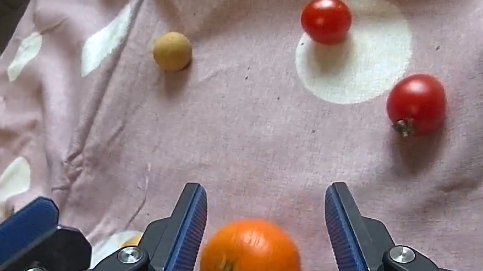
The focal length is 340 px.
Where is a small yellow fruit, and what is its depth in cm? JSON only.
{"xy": [174, 50], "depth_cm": 21.9}
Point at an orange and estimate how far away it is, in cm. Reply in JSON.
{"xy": [250, 264], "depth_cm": 12.0}
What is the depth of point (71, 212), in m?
0.184
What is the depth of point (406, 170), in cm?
14.7
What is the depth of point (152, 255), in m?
0.080
